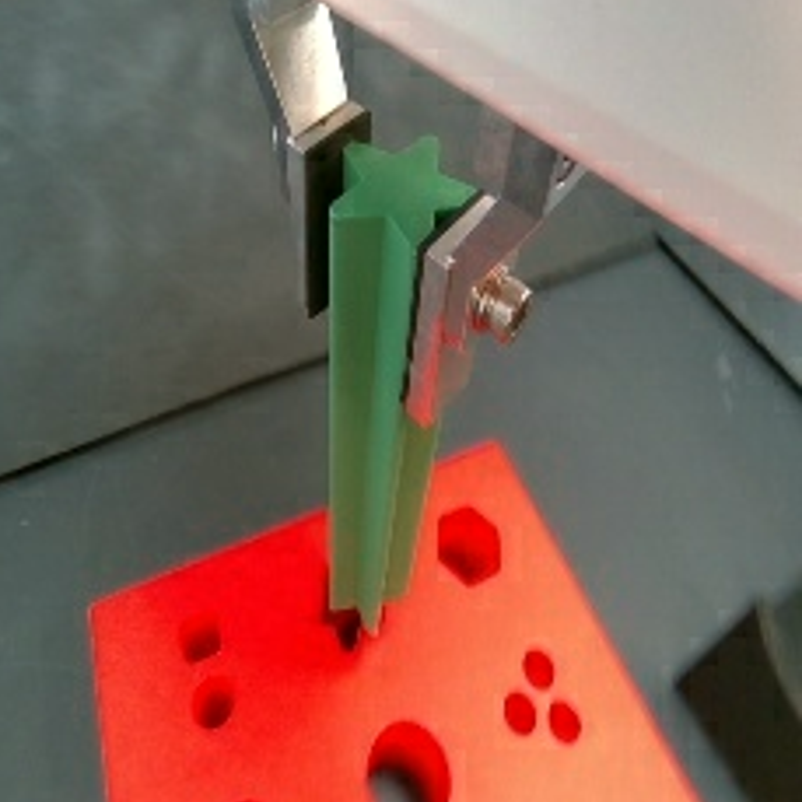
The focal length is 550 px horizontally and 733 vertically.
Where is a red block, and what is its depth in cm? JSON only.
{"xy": [229, 705], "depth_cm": 25.3}
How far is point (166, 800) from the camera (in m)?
0.220
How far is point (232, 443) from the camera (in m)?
0.372
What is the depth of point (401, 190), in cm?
12.6
